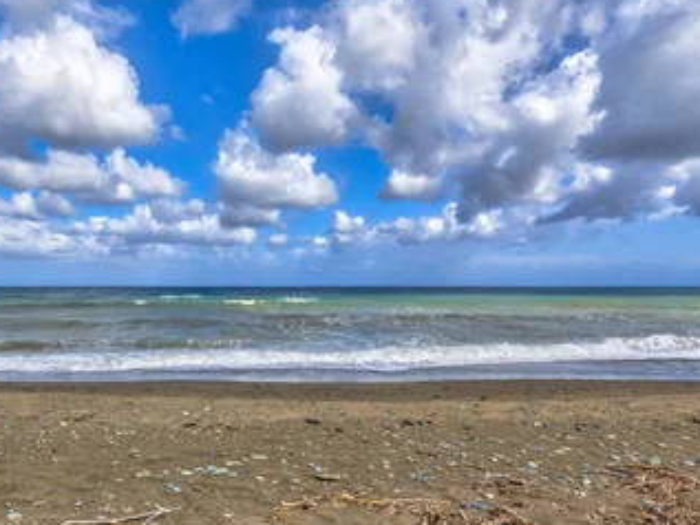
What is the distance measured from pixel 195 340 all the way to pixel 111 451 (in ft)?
43.1

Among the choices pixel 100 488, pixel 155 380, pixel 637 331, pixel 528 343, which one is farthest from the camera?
pixel 637 331

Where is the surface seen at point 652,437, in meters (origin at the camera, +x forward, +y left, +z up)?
(8.10, -3.85, -2.28)

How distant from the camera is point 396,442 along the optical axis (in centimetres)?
747

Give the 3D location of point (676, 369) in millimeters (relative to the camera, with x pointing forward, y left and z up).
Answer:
(16491, -8435, -2830)

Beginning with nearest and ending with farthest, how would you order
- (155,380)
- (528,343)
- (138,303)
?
(155,380), (528,343), (138,303)

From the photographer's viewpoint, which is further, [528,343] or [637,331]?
[637,331]

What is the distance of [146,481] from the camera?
215 inches

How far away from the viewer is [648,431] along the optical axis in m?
8.50

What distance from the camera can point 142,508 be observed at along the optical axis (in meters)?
4.69

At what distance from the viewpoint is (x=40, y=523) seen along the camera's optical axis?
4.24 metres

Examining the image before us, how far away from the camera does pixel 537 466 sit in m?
6.51

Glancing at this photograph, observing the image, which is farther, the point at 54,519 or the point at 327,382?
the point at 327,382

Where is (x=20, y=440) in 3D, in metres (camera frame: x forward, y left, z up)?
(7.05, 4.27, -2.32)

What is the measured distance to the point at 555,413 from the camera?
9.69 m

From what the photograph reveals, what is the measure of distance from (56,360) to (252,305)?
81.6 feet

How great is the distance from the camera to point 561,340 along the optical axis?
2120cm

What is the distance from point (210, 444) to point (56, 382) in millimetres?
7298

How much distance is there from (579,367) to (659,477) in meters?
10.9

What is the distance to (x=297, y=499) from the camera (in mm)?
5102

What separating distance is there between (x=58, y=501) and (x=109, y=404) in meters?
5.33

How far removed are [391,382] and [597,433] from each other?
219 inches

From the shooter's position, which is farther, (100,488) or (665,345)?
(665,345)
